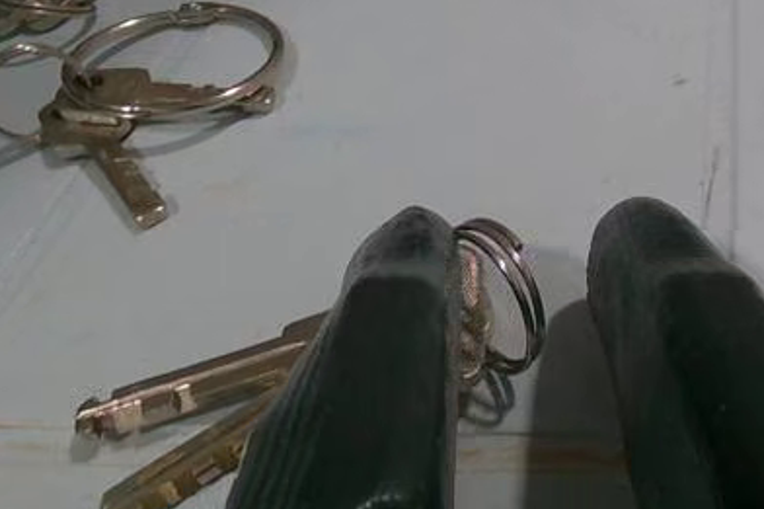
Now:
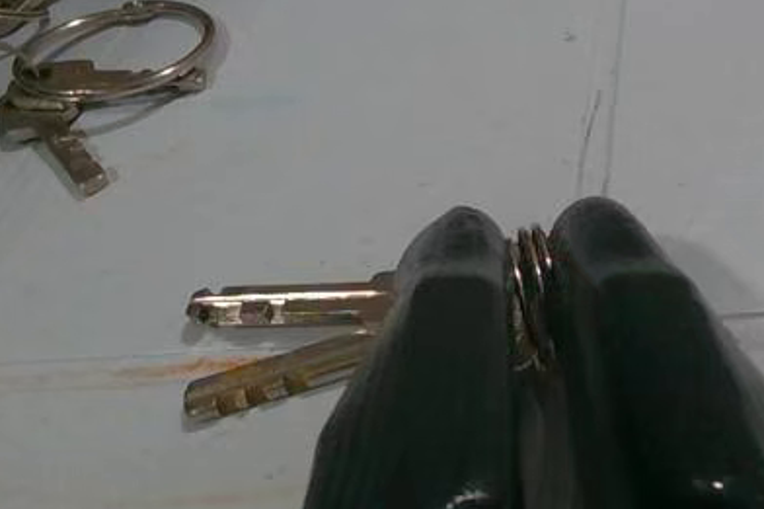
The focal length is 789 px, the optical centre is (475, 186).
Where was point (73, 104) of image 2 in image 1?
[127, 120]
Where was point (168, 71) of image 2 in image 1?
[234, 90]
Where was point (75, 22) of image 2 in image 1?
[127, 23]
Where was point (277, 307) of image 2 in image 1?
moved
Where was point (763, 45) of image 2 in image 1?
out of view
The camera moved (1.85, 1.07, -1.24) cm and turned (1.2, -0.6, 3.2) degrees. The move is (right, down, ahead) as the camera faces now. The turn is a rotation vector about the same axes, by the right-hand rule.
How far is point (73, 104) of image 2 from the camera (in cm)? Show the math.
Same point in image 1: (127, 120)
Lens distortion: small
Without the rotation = (127, 120) rotated by (-1.2, 0.6, -3.2) degrees = (135, 156)
Shift in x = 135 − 73 = 62 px
Pixels from centre = 135 − 475 = -340 px
Depth = (focal length × move right − pixels from centre × move ahead) / shift = (789 × 1.85 − (-340) × (-1.24)) / 62 = (1459.65 − 421.6) / 62 = 1038.05 / 62 = 16.7 cm
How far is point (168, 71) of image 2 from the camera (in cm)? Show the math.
Same point in image 1: (234, 90)
Lens distortion: small
Without the rotation = (234, 90) rotated by (-1.2, 0.6, -3.2) degrees = (239, 120)
Shift in x = 239 − 168 = 71 px
Pixels from centre = 239 − 475 = -236 px
Depth = (focal length × move right − pixels from centre × move ahead) / shift = (789 × 1.85 − (-236) × (-1.24)) / 71 = (1459.65 − 292.64) / 71 = 1167.01 / 71 = 16.4 cm
